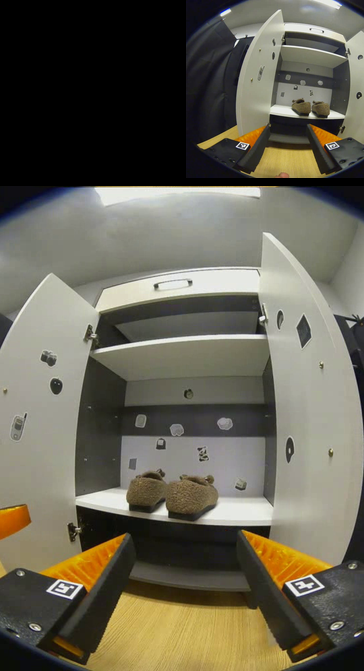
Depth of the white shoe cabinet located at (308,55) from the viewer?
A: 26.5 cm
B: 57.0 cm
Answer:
B
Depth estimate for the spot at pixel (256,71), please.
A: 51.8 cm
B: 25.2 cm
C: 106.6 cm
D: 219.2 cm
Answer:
B
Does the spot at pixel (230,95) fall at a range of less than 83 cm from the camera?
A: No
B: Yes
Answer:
A
